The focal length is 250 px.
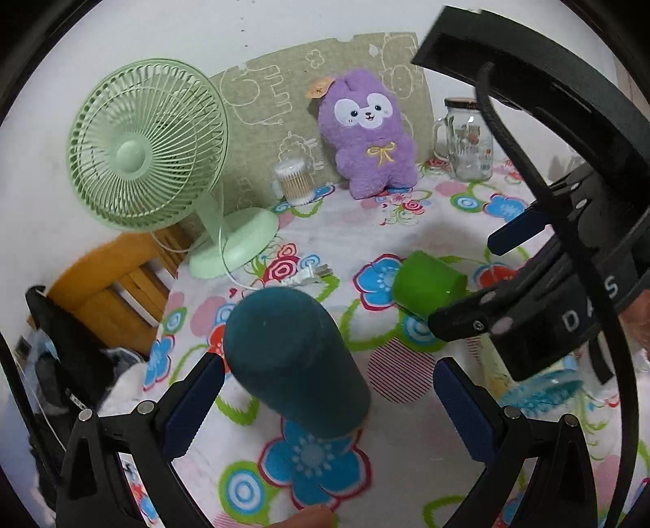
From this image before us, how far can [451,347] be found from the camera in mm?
181

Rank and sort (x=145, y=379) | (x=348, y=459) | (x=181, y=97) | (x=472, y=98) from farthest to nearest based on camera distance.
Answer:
1. (x=472, y=98)
2. (x=145, y=379)
3. (x=181, y=97)
4. (x=348, y=459)

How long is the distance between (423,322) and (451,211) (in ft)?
0.612

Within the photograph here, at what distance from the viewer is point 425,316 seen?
188 mm

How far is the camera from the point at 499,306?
70mm

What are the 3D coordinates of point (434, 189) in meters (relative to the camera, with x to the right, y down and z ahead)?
(0.172, -0.152, 0.356)

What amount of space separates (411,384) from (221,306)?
0.786ft

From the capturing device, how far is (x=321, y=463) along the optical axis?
0.147 m

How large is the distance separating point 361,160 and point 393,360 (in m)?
0.290

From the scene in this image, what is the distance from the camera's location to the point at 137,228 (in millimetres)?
243

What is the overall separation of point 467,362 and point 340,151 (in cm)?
34.3

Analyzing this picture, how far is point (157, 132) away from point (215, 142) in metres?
0.072

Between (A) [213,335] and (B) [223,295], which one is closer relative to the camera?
(A) [213,335]

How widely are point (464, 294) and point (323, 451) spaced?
16.3 cm

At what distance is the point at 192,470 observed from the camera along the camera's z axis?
6.02 inches

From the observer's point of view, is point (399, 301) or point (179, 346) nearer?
point (399, 301)

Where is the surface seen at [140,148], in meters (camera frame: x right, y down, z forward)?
(-0.190, -0.137, 0.171)

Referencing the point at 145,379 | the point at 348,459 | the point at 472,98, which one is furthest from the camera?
the point at 472,98

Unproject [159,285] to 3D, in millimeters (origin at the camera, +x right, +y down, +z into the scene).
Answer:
(-413, 5, 512)

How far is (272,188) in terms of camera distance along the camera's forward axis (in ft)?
1.471

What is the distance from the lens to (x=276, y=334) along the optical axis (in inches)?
4.14

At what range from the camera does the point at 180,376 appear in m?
0.235

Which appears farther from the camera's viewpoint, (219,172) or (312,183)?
(312,183)
